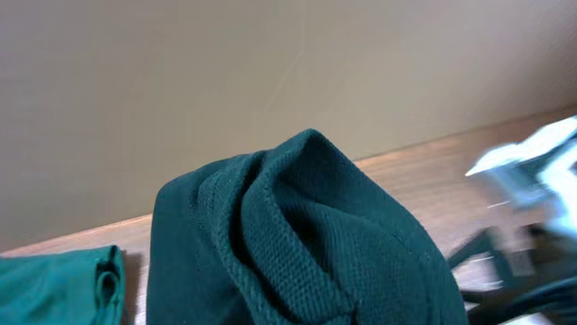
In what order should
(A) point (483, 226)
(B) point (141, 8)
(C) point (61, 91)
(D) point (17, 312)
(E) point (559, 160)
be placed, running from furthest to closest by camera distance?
(A) point (483, 226) > (D) point (17, 312) > (C) point (61, 91) > (B) point (141, 8) > (E) point (559, 160)

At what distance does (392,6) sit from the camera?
40.0 centimetres

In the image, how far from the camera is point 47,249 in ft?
1.736

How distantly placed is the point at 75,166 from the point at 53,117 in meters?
0.091

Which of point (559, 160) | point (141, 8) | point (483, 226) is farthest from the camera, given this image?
point (483, 226)

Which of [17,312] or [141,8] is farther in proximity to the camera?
[17,312]

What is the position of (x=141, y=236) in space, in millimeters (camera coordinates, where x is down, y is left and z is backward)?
(130, 259, -535)

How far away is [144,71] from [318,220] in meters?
0.365

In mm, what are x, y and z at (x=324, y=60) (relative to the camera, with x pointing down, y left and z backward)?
(-143, -50, -431)

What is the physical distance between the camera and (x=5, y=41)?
0.309 m

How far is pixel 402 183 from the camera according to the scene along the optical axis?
0.582 meters

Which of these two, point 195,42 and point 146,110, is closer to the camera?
point 195,42

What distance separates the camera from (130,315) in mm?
448

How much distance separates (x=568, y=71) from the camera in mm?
609

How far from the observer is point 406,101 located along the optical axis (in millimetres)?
539

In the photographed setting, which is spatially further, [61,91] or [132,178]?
[132,178]

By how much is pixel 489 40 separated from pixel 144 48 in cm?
51.3

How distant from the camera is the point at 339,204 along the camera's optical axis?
3.82 inches

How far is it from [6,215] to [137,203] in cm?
18.9

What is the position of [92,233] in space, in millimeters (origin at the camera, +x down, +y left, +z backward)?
(128, 354, -545)

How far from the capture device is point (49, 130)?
0.392m

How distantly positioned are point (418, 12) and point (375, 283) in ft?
1.463

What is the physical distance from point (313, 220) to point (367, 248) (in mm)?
15
